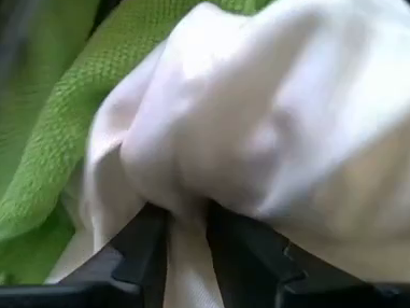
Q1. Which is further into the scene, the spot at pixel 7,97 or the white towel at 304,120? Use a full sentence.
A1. Comparing how far the spot at pixel 7,97 and the white towel at 304,120 are from the camera, the farther is the spot at pixel 7,97.

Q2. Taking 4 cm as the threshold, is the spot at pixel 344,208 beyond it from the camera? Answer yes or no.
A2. Yes

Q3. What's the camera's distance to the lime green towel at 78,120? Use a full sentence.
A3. Along the camera's viewing axis, the lime green towel at 78,120 is 0.107 m out.

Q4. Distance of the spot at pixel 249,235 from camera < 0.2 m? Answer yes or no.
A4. Yes

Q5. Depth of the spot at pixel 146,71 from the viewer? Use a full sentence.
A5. From the lens, the spot at pixel 146,71 is about 0.103 m away.

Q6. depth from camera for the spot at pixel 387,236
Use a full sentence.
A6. The camera is separated from the spot at pixel 387,236 by 0.101 m.

